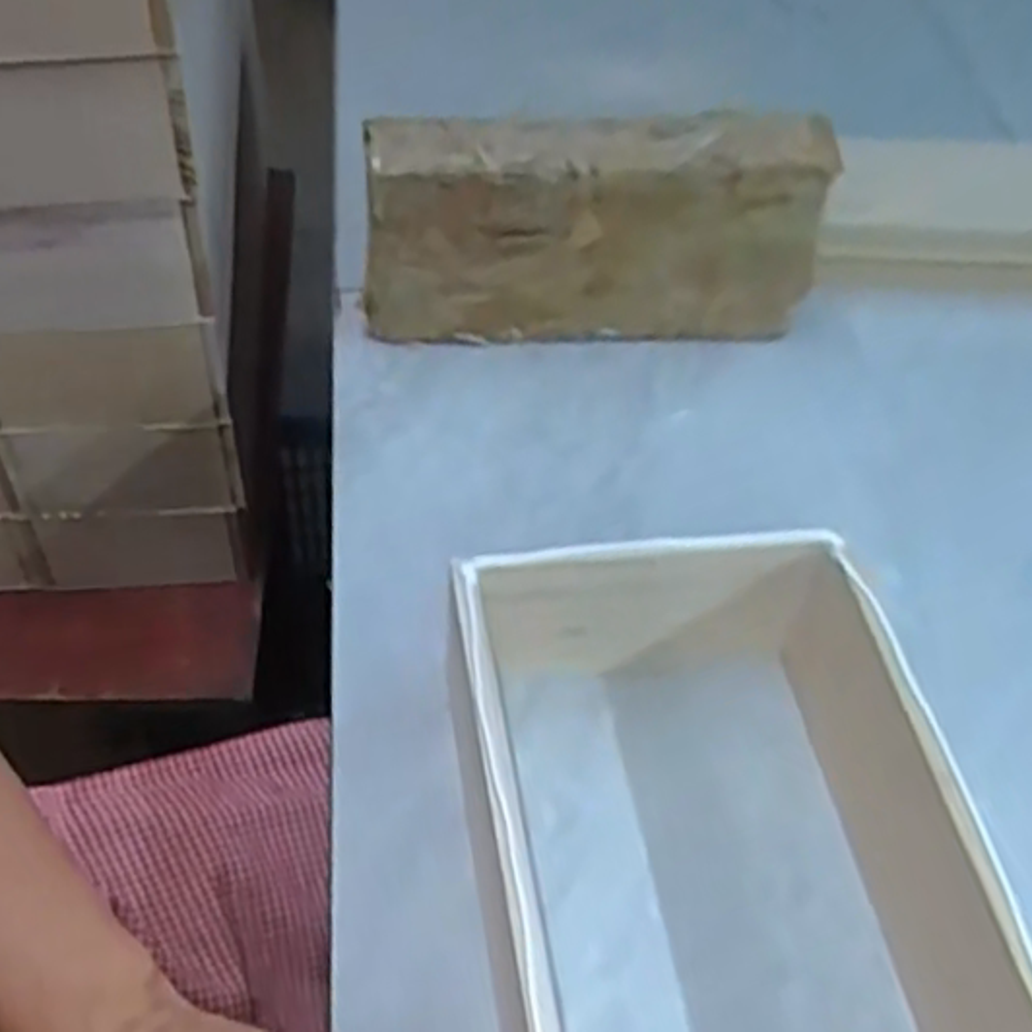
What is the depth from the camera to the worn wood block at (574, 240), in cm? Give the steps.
Opposite edges: (367, 231), (818, 225)
Physical size across the line of sight ≈ 21.7 cm
Size in the image = √((818 − 367)² + (231 − 225)²) = 451 px
Focal length ≈ 1150 px
Depth = focal length × physical size / size in the image = 1150 × 21.7 / 451 = 55.3 cm
